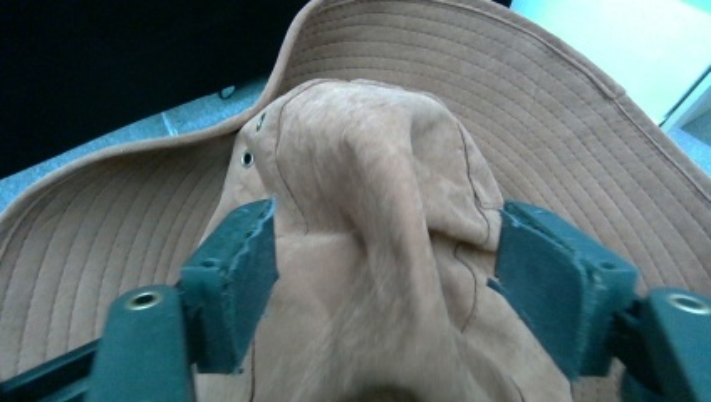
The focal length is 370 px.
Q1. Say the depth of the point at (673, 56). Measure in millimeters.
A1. I'd estimate 1143 millimeters.

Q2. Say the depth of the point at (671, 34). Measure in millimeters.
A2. I'd estimate 1117 millimeters.

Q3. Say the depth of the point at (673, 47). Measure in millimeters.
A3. I'd estimate 1134 millimeters.

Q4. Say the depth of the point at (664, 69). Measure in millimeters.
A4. I'd estimate 1182 millimeters.

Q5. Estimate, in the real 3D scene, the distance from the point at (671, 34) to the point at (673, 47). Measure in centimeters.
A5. About 4.3 centimeters.

